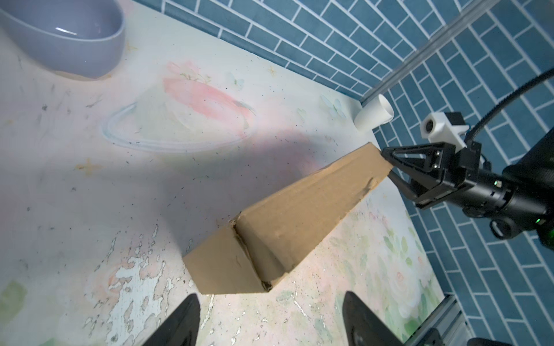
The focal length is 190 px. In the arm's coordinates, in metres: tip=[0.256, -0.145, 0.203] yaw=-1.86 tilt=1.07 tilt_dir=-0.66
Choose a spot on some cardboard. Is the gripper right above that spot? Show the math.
Cardboard: pixel (243, 260)
Where the gripper would land: (182, 296)
Offset right in the image ≈ 0.003 m
Offset up in the image ≈ 0.020 m
Image right, in the arm's axes = (cos(yaw), sin(yaw)) = (cos(-1.86), sin(-1.86)) = (-0.285, -0.958)
Image up, in the arm's axes = (-sin(yaw), cos(yaw)) = (0.958, -0.285)
Move = offset right * image right + offset up * image up = 0.003 * (-0.285, -0.958) + 0.020 * (0.958, -0.285) = (0.018, -0.009) m
New position = tip + move = (0.256, -0.145) + (0.018, -0.009) = (0.274, -0.154) m
Distance to move = sqrt(0.018^2 + (-0.009)^2) = 0.02012 m
Lined up (within 0.02 m)? 0.02012 >= 0.02, so no
